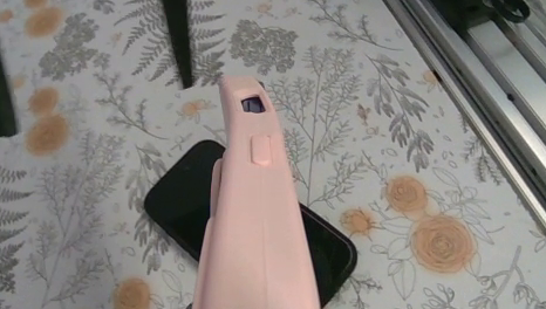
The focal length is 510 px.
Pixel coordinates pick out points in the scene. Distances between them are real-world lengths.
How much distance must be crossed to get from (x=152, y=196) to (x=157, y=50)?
15.4 centimetres

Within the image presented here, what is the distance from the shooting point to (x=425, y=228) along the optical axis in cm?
34.4

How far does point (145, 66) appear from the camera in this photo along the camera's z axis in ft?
1.489

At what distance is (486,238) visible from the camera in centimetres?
33.5

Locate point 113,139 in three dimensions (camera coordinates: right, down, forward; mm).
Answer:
(-135, -12, 419)

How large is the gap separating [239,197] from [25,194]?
377mm

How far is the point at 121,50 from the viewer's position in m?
0.469

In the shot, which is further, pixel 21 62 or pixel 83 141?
pixel 21 62

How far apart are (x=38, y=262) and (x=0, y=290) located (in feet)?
0.109

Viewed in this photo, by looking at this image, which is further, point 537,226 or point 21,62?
point 21,62

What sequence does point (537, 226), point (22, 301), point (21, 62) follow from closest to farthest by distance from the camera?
point (537, 226), point (22, 301), point (21, 62)

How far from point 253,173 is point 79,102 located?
0.395 meters

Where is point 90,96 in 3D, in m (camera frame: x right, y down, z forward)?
(-0.165, -0.052, 0.446)

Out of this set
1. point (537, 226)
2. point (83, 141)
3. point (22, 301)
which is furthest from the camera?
point (83, 141)

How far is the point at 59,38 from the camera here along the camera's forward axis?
49.1 centimetres

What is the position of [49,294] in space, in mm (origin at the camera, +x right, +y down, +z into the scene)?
(-163, 102, 359)

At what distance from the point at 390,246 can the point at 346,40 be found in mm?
184

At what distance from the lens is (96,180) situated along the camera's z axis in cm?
40.1

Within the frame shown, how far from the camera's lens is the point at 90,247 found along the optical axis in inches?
14.66

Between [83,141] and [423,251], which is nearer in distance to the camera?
[423,251]

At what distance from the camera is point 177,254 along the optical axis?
1.183 ft

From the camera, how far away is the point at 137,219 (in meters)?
0.379

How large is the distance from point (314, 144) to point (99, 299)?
19.3 centimetres
